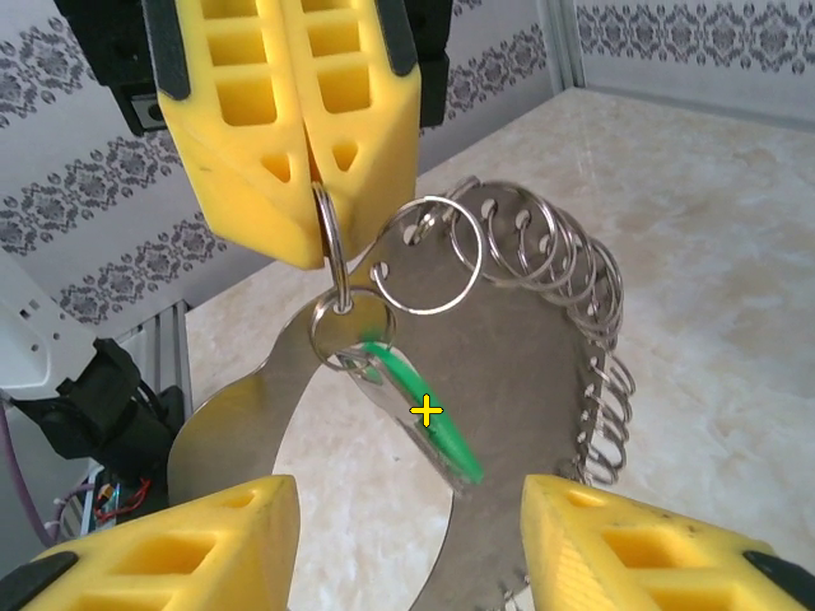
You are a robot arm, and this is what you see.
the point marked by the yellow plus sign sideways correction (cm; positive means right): 0.4
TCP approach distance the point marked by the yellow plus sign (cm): 3.4
